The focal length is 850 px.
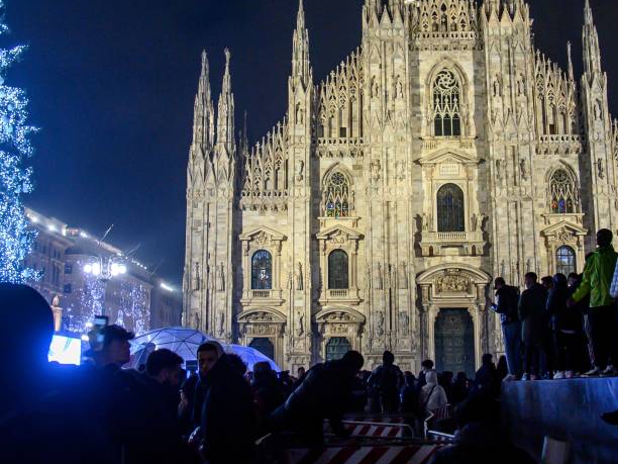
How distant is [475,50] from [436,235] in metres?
8.58

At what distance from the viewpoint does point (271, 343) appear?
36.9 meters

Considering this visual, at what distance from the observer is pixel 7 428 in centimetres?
254

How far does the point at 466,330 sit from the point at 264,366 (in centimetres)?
2451

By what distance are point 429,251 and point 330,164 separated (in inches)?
225

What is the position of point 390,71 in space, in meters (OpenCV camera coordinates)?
(3.52, -6.94, 36.37)

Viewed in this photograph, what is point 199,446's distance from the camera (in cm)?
858

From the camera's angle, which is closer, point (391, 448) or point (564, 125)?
point (391, 448)

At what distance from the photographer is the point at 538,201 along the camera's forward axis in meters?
35.7

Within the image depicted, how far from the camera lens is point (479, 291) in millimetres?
35706

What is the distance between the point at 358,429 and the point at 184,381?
260cm

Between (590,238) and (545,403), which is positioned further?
(590,238)

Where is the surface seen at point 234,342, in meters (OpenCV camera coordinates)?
(-3.02, 4.49, 36.16)

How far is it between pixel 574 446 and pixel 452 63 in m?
29.0

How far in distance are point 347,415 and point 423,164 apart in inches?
821

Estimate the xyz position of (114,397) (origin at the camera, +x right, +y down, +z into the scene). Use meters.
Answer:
(-1.19, 1.01, 5.50)

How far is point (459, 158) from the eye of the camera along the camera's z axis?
120 feet

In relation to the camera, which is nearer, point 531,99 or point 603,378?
point 603,378

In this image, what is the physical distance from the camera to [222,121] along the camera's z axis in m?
37.6

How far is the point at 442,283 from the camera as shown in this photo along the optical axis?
3593 cm

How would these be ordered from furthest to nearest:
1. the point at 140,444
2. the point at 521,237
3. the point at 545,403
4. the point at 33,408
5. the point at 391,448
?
the point at 521,237, the point at 545,403, the point at 391,448, the point at 140,444, the point at 33,408

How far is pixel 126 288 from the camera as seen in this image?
78602mm

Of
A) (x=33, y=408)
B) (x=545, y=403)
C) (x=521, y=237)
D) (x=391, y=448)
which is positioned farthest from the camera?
(x=521, y=237)
